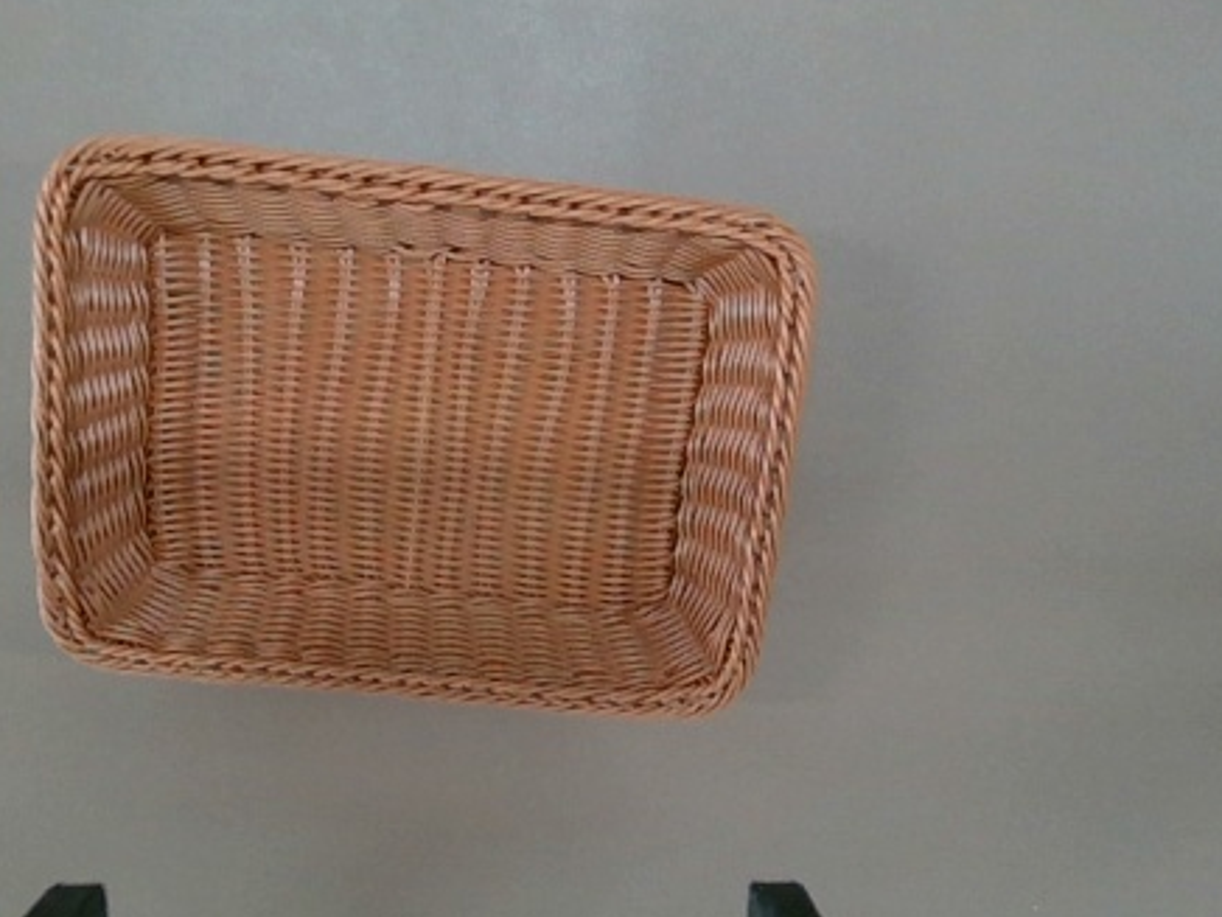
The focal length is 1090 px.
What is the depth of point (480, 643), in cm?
54.5
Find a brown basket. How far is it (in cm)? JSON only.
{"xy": [413, 430], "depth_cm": 54.8}
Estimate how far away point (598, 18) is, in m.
0.511
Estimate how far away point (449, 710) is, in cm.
59.2
